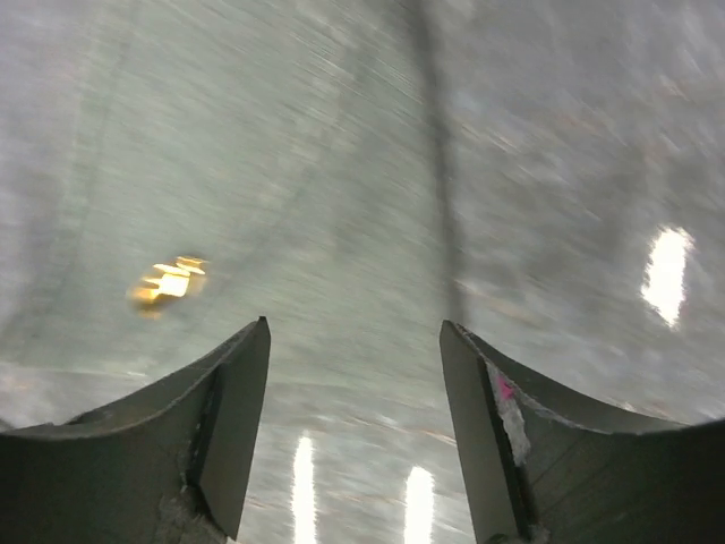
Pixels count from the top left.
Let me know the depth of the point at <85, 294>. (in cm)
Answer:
Around 36.2 cm.
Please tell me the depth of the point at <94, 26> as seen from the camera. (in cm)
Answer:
Around 28.8 cm.
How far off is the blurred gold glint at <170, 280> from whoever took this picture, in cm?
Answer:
Around 30.6 cm.
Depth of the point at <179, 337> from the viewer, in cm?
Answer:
Around 31.5 cm.
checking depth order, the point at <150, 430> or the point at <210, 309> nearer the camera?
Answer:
The point at <150, 430>.
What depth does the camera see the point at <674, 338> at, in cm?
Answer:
Around 16.9 cm.
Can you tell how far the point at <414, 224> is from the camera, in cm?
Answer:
Around 21.0 cm.
